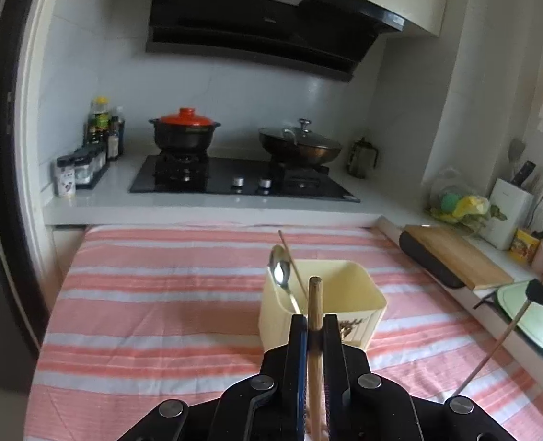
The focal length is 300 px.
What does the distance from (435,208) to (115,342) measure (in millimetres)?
1079

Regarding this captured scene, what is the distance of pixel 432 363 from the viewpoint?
0.420m

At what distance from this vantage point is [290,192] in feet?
3.097

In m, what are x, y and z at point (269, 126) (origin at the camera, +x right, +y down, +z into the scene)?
(-0.018, -0.416, 1.272)

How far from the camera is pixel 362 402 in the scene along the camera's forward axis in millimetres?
62

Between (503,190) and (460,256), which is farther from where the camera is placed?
(503,190)

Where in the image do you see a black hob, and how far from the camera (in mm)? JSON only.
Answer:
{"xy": [237, 179], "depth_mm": 885}

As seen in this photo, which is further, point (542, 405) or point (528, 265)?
point (528, 265)

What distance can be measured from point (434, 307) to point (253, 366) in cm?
43.7

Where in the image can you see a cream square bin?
[362, 310]

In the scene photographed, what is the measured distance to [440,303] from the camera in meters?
0.592

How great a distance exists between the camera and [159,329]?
422mm

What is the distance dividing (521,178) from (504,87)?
360mm

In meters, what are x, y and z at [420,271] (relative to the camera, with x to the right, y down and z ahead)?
(0.403, 0.133, 0.723)

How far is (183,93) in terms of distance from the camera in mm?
1112

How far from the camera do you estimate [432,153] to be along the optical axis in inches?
38.12

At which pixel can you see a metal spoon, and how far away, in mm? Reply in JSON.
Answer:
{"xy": [279, 271], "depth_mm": 421}

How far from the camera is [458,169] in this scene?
0.995 m

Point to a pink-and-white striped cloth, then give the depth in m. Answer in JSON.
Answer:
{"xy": [161, 315], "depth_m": 0.452}

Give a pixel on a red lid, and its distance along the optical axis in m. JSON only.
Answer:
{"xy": [186, 119], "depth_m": 0.888}

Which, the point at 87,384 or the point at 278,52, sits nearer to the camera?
the point at 87,384

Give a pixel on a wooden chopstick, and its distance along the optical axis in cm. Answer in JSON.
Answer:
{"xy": [315, 300], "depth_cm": 13.5}

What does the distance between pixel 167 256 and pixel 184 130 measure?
17.37 inches
